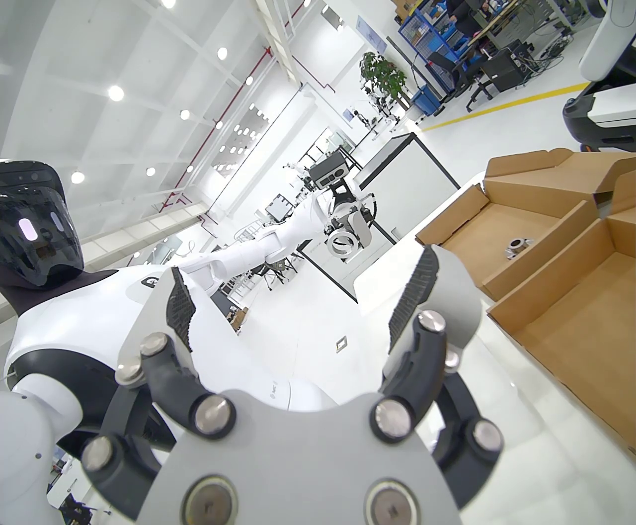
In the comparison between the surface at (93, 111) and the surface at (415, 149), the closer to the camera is the surface at (415, 149).
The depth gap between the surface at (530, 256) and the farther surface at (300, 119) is 5.0 m.
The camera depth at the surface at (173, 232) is 5.6 m.
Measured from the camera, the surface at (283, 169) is 5.6 m away.
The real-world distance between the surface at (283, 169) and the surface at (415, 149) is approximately 5.0 m.
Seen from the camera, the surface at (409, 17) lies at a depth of 3.5 m.
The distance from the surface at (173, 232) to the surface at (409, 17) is 6.1 m.
